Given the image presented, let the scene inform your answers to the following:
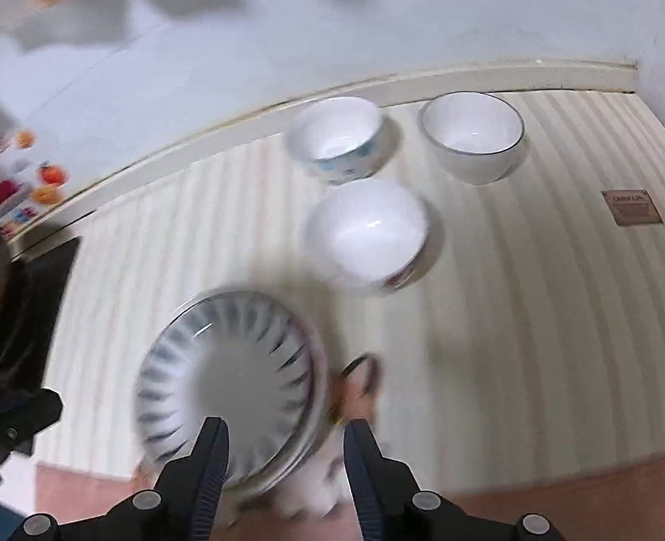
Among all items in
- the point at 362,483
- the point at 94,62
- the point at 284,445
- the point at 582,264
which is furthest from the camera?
the point at 94,62

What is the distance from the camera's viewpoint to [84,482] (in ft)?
1.08

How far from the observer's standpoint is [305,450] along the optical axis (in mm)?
273

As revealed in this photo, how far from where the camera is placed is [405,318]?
13.43 inches

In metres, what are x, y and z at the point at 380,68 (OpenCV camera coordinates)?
(0.072, -0.280, 0.465)

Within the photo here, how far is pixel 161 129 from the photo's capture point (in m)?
0.52

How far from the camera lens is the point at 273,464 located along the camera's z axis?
0.27 metres

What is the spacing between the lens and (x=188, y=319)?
357mm

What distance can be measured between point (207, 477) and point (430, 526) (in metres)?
0.06

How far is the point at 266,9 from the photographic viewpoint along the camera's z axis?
1.241 ft

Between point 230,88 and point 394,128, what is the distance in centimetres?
23.0

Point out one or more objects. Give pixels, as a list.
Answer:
- small brown label [632,208]

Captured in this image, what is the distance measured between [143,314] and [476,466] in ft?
1.35

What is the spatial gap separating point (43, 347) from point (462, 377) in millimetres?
606

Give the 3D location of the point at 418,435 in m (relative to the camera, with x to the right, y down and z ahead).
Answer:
(0.074, 0.132, 0.283)

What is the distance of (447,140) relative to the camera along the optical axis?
1.408 ft

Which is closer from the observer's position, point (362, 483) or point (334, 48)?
point (362, 483)

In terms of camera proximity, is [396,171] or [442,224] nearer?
[442,224]
